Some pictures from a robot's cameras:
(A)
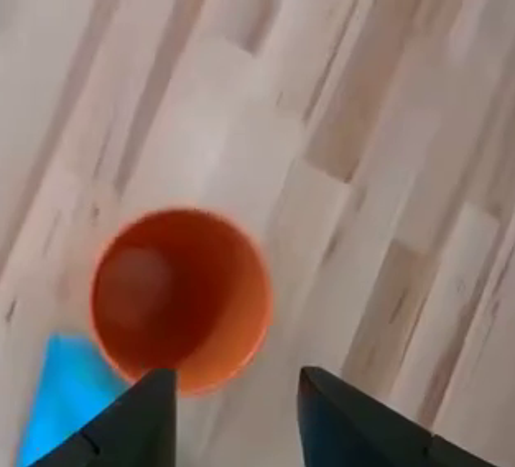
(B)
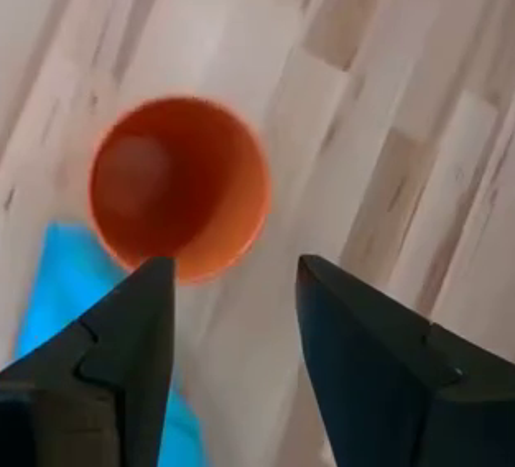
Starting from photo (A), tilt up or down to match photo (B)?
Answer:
down
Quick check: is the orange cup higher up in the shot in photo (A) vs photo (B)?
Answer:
no
